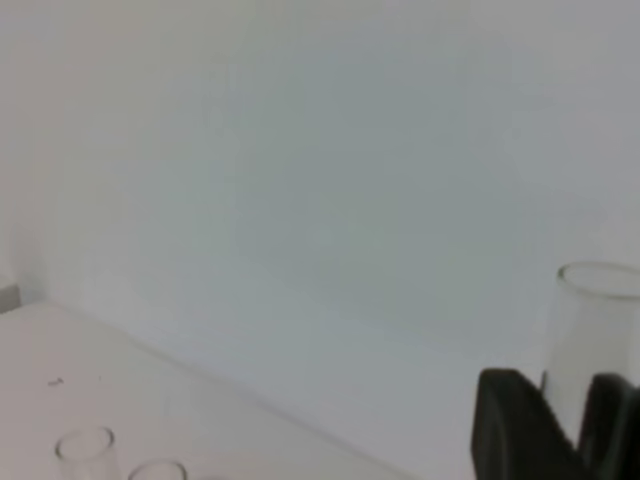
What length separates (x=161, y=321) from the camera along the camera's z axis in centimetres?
50.0

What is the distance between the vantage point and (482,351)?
333mm

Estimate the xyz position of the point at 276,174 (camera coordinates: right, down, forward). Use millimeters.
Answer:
(-21, -53, 386)

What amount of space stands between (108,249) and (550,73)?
1.228ft

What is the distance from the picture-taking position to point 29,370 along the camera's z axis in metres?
0.48

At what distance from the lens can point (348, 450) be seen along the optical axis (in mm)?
406

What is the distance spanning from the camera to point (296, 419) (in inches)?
17.00

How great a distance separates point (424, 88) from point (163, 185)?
0.22m

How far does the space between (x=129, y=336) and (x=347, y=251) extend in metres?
0.25

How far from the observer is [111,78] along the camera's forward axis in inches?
17.77

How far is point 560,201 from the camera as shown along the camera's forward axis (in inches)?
11.26

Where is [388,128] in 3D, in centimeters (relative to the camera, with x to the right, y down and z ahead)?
(4.3, -7.0, 33.0)

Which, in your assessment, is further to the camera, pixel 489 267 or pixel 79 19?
pixel 79 19

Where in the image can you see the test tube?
(593, 324)

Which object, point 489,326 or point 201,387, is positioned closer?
point 489,326

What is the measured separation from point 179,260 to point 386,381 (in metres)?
0.19

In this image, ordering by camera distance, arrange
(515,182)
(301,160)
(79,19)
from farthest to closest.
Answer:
(79,19), (301,160), (515,182)

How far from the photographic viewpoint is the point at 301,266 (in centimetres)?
39.4
